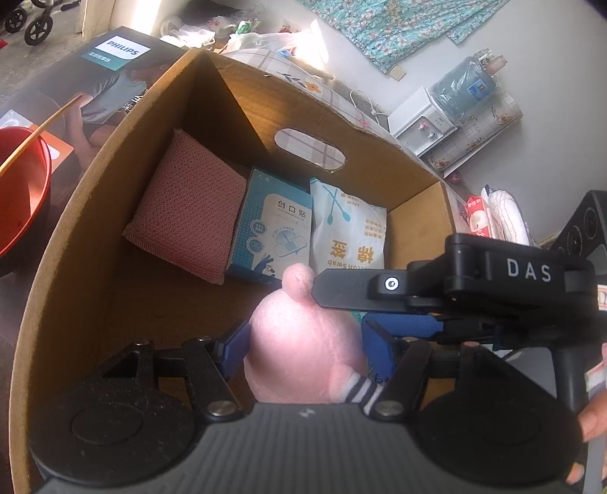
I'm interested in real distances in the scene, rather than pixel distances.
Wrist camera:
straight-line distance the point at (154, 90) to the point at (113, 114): 24.1 cm
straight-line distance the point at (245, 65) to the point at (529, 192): 257.5 cm
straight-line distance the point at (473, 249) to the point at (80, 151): 38.6 cm
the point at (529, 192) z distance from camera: 182.8 cm
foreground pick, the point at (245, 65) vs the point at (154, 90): the point at (154, 90)
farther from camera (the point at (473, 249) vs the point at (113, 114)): the point at (113, 114)
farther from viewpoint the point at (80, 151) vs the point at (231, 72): the point at (80, 151)
